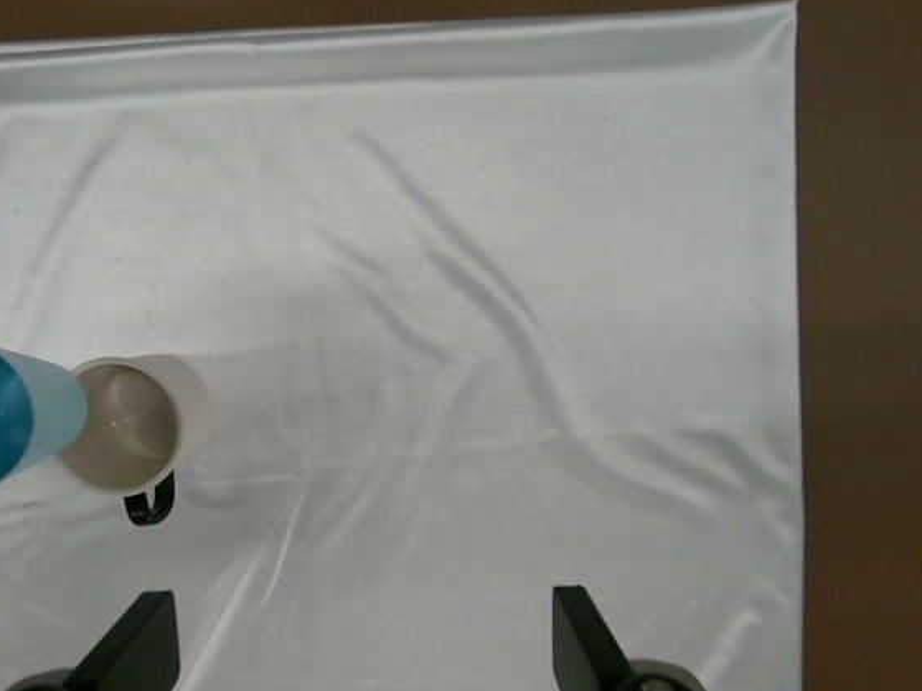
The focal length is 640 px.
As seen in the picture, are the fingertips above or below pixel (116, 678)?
Above
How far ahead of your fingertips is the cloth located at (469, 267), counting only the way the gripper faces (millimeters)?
355 millimeters
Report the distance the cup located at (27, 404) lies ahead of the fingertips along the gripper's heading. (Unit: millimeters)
128 millimeters
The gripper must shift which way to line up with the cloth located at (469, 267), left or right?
Right
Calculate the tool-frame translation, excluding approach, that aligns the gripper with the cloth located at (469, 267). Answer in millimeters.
Right by 61 millimeters / up by 97 millimeters
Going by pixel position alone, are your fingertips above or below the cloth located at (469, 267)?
Below
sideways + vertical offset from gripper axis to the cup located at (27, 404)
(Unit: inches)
Left by 6.3 inches / up by 1.1 inches
